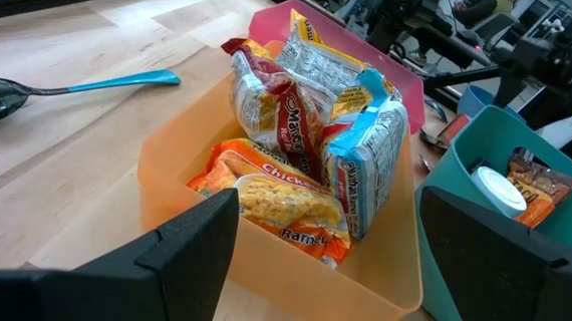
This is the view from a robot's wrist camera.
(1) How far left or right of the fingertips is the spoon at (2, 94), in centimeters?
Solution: About 21.7 cm left, I think.
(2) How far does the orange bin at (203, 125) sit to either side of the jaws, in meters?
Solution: Roughly 0.084 m left for the orange bin at (203, 125).
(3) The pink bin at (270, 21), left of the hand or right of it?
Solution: From what I can see, left.
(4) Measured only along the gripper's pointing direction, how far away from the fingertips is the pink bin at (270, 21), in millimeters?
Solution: Close to 403 mm.
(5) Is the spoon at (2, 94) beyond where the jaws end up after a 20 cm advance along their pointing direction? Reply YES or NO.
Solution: NO
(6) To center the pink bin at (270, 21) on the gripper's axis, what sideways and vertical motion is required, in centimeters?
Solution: The in-plane displacement from the gripper axis to the pink bin at (270, 21) amounts to 5.6 cm left and 6.1 cm up.
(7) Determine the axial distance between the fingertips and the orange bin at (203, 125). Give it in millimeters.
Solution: 137 mm.
